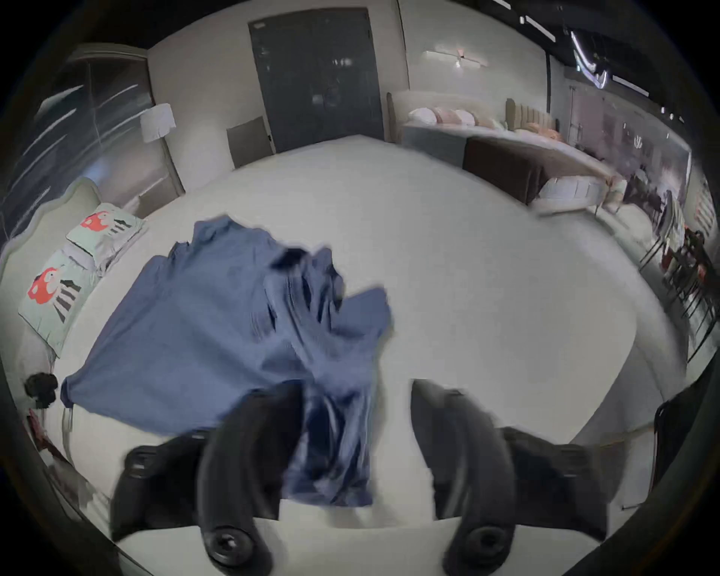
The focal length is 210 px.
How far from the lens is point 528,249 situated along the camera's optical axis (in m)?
0.252

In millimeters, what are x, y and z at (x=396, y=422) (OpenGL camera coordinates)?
(27, -100, -138)

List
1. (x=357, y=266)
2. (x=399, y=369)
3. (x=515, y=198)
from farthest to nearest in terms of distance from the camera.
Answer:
(x=515, y=198) > (x=357, y=266) > (x=399, y=369)

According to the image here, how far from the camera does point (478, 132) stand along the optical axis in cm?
131.2

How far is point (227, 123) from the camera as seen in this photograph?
5.481 ft

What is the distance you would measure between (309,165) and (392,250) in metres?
0.591

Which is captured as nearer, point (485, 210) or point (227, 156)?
point (485, 210)

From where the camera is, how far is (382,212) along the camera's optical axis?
1.127 ft

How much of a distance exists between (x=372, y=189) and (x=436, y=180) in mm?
160

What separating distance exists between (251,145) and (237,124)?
0.851m

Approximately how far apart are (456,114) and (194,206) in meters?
2.893

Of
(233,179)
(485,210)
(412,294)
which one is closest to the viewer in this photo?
(412,294)

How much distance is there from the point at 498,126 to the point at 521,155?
6.674ft

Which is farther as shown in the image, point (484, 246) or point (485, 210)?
point (485, 210)

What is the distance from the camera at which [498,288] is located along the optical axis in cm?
21.1

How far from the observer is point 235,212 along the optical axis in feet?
1.468

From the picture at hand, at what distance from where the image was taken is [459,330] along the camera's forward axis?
0.604 feet

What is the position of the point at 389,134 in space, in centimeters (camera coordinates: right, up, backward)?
(40.1, 213.0, -241.0)

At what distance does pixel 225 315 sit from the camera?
8.01 inches

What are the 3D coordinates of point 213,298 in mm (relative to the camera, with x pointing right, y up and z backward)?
(-181, -12, -223)

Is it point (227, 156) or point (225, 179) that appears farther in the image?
point (227, 156)

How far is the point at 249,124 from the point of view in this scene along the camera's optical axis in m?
1.372

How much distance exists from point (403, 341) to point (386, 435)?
0.268ft
